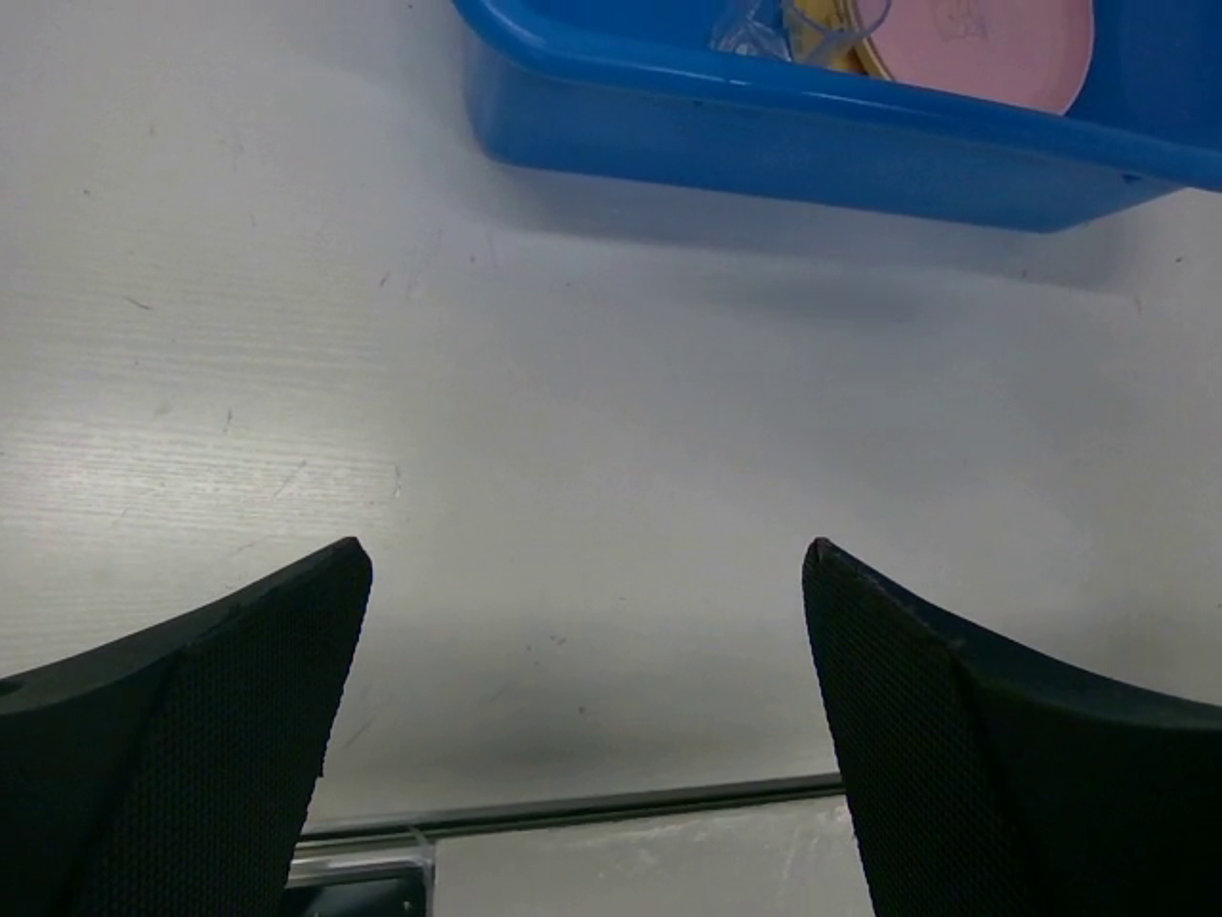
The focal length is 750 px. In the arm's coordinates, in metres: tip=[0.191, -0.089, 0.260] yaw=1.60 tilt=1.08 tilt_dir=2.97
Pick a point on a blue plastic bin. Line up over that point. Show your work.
Blue plastic bin: pixel (600, 86)
Spot straight below the gripper: (429, 570)
Error right in the image ≈ 0.043 m
Error up in the image ≈ 0.191 m
Image right, in the arm's axes = (cos(yaw), sin(yaw)) = (cos(1.60), sin(1.60)) = (-0.029, 1.000)
Image up, in the arm's axes = (-sin(yaw), cos(yaw)) = (-1.000, -0.029)
Move = error right * image right + error up * image up = 0.043 * (-0.029, 1.000) + 0.191 * (-1.000, -0.029) = (-0.192, 0.037) m
Goal = tip + move = (0.191, -0.089) + (-0.192, 0.037) = (-0.001, -0.052) m
Length of the move = sqrt((-0.192)^2 + 0.037^2) = 0.196 m
Lined up before moving (within 0.02 m)? 0.196 >= 0.02, so no
